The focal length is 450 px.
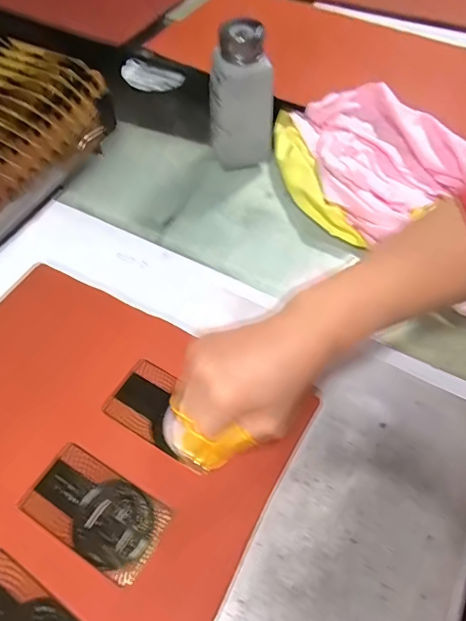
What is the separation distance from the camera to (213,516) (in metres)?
0.283

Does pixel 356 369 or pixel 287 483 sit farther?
pixel 356 369

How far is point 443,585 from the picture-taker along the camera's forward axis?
0.269m

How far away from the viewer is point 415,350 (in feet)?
1.190

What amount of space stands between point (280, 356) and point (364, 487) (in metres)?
0.112

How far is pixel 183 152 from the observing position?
505 millimetres

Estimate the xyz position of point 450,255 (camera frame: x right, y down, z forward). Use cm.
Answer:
(13.3, -3.4, 27.8)

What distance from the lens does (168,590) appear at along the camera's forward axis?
0.867ft

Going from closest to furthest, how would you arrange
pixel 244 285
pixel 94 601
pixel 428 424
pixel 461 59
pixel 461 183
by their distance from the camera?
pixel 94 601, pixel 428 424, pixel 244 285, pixel 461 183, pixel 461 59

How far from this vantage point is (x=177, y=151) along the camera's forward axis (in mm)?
506

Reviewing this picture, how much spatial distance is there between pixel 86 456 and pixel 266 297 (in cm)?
18.5

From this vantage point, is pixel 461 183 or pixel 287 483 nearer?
pixel 287 483

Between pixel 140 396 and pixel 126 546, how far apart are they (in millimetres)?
96

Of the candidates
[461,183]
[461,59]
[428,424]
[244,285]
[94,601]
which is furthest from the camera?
[461,59]

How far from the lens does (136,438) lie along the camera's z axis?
0.307 metres

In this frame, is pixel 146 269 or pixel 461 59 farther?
pixel 461 59

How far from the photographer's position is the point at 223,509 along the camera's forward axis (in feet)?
0.937

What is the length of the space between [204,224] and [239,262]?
61 millimetres

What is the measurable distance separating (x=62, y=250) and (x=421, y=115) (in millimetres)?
373

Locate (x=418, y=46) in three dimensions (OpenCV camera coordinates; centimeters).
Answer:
(24.8, -35.4, 60.8)

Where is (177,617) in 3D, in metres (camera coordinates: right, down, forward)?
(-0.032, 0.175, 0.259)

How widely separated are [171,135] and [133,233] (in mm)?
165

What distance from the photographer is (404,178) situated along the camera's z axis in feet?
1.478
